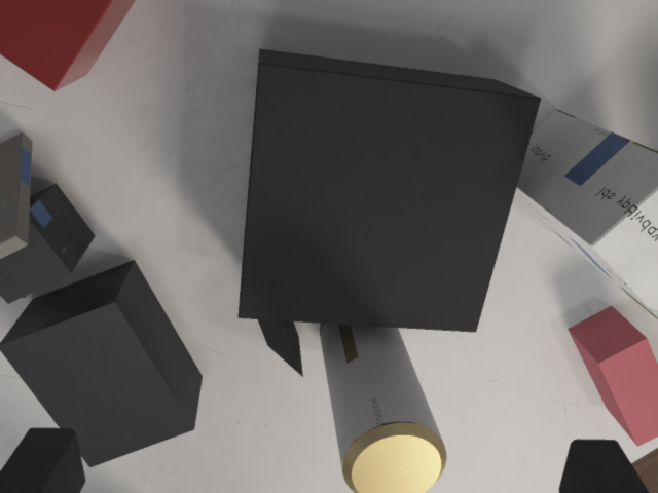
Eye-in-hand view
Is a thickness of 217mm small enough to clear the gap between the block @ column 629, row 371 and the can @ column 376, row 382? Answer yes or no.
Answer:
No
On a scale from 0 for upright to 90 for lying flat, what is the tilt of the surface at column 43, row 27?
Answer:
90°
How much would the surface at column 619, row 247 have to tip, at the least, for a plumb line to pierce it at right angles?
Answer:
0°
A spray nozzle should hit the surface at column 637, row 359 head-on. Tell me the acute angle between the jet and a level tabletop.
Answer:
90°
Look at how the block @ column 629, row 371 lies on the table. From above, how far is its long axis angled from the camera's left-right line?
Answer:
59°
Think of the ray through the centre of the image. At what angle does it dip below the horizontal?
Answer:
65°
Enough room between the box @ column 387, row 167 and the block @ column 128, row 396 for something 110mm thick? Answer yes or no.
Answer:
No
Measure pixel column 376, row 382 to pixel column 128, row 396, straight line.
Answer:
152mm
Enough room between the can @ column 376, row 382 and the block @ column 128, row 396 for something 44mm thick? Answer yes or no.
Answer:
Yes
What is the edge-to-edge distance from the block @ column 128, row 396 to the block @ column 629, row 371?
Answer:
269mm
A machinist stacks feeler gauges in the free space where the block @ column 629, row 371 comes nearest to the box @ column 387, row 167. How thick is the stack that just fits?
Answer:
106mm
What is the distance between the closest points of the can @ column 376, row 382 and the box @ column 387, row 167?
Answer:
12mm
